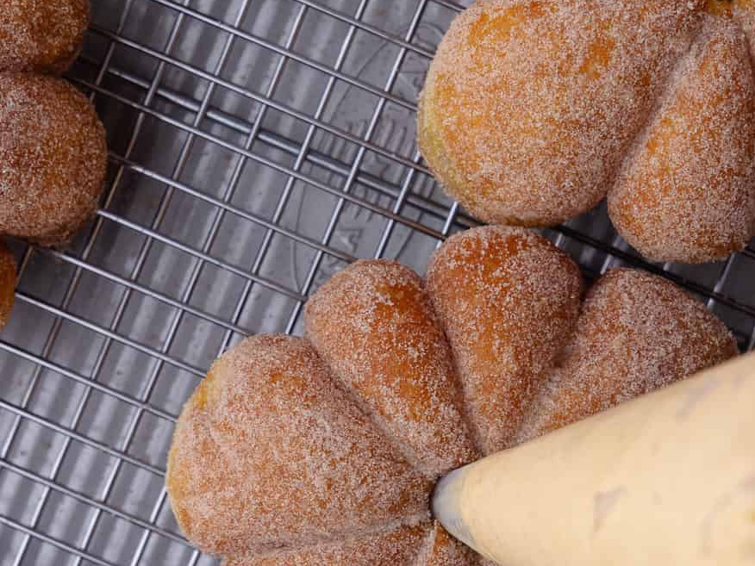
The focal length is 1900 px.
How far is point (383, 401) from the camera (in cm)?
32.5
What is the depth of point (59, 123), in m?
0.34
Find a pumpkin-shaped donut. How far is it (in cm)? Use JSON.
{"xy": [379, 463], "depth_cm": 32.3}
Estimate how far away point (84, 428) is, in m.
0.38
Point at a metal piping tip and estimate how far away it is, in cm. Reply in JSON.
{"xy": [452, 506], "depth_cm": 31.4}
